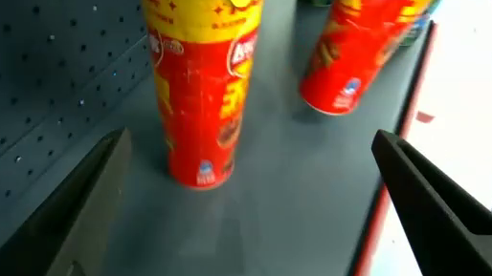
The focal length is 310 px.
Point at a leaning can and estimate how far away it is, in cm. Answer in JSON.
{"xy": [360, 48], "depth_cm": 26.2}
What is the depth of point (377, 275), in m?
0.27
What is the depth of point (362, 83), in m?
0.29
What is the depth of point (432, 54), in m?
0.43
